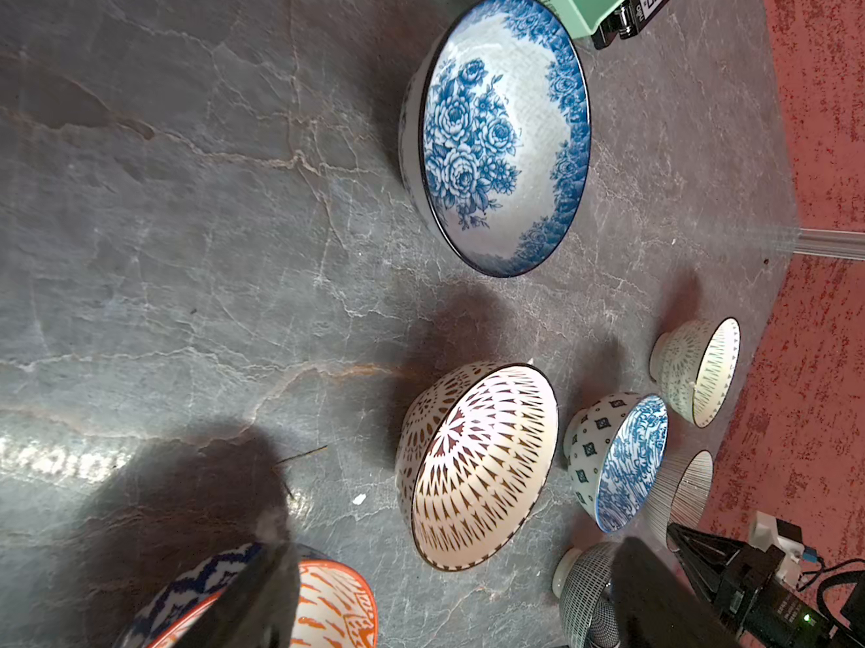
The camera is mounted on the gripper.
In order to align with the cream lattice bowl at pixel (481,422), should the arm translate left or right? Pretty sure it's right.
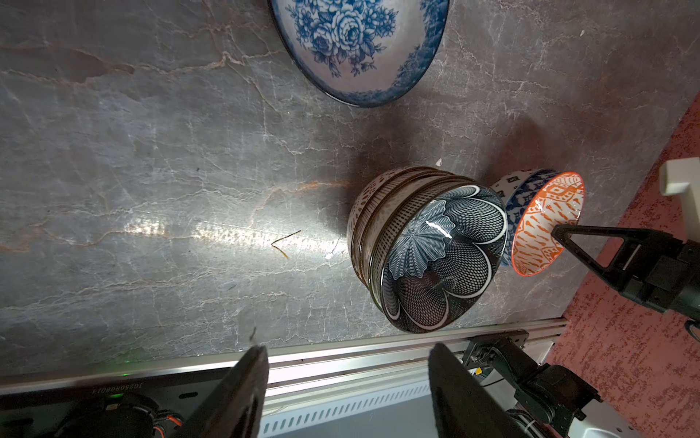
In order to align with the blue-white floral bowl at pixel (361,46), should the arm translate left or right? Pretty sure it's right.
